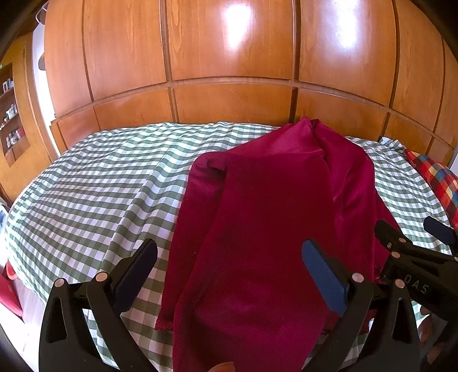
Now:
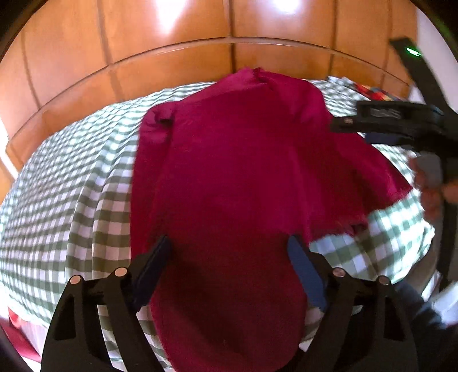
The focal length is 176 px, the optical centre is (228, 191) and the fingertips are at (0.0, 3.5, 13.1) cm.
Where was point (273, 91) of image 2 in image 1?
[326, 161]
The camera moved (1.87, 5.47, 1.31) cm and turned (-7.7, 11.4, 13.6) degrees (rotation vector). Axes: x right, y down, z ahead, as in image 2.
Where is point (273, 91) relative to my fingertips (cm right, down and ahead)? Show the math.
In image 1: (326, 161)
Lens distortion: too large to triangulate
Estimated depth ≈ 26.0 cm
Right of the camera ≈ 7.7 cm
Down from the camera ≈ -17.0 cm
Offset = (right, down, depth) - fingertips = (7.7, -17.0, 26.0) - (0.0, 3.5, 13.1) = (7.7, -20.5, 12.9) cm
Would the fingertips close on that exact spot? no
